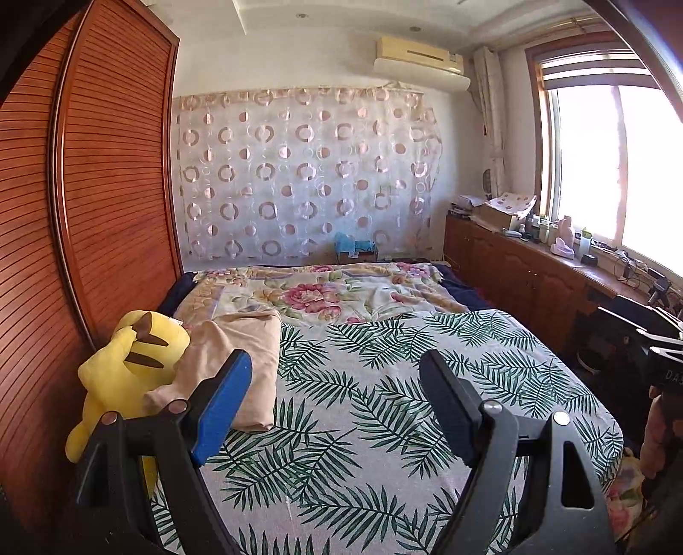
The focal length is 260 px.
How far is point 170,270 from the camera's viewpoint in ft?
3.431

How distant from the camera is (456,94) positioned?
5.462 feet

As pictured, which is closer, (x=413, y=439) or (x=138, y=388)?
(x=413, y=439)

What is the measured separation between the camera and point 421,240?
2165 millimetres

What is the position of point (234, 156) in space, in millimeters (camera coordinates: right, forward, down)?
(-756, 1707, -982)

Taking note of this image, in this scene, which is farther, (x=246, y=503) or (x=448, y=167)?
(x=448, y=167)

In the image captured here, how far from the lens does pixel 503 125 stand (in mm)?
1538

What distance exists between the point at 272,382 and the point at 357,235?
1.844 meters

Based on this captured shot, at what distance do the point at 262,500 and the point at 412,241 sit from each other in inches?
85.78

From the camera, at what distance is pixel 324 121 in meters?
1.694

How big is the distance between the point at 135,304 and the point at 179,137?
158.4 cm

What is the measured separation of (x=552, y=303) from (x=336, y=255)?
1.608 m

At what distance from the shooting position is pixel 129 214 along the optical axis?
709 millimetres

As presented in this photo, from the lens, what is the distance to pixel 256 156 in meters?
1.731

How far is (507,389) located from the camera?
0.322m

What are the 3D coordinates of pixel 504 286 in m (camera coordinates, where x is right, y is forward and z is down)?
(1.123, 1.500, -0.004)

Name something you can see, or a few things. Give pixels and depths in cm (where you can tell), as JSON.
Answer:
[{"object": "slatted wooden wardrobe", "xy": [106, 213]}, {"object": "folded beige garment", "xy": [252, 337], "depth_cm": 39.7}, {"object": "yellow plush toy", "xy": [128, 362], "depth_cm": 40.7}, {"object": "low wooden cabinet", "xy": [534, 273], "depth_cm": 121.9}, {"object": "floral quilt", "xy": [324, 294], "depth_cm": 112.2}]

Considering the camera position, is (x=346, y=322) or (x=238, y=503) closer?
(x=238, y=503)
